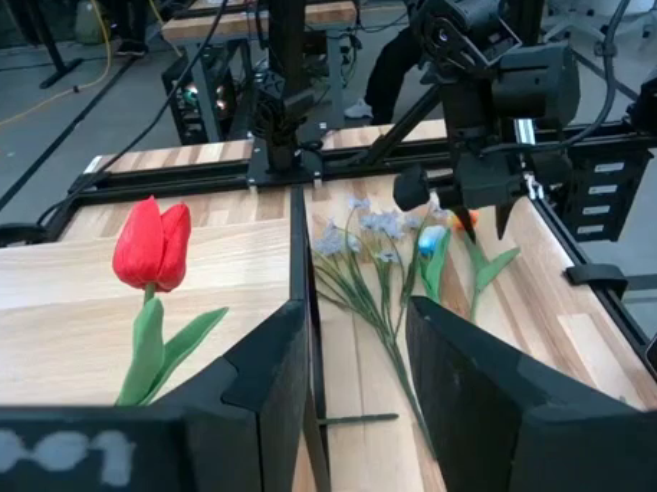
Find the distance between the red artificial tulip near (153, 245) and the camera. (in cm) Answer: 21.5
The red artificial tulip near (153, 245), left or right of the fingertips, and how much in cm? Answer: left by 8.7
